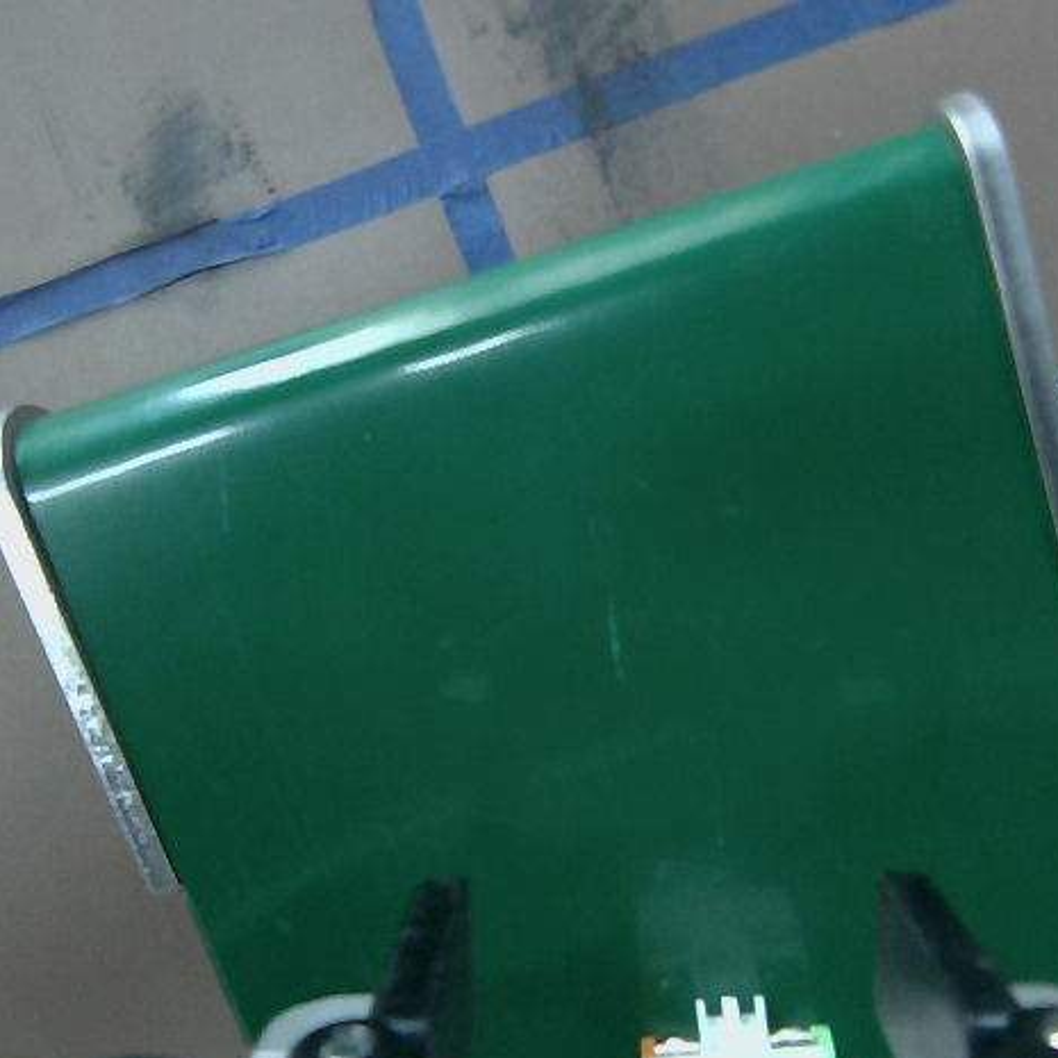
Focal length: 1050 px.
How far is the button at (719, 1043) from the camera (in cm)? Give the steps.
Real size ≈ 2.9 cm
Opposite edges: (654, 1043), (831, 1043)
Size in pixels = 831 - 654 = 177 px
Depth = focal length · real size / size in pixels = 1050 · 2.9 / 177 = 17.2 cm
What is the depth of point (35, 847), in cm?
25.2
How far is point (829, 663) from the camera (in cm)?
16.3
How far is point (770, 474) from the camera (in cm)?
15.9
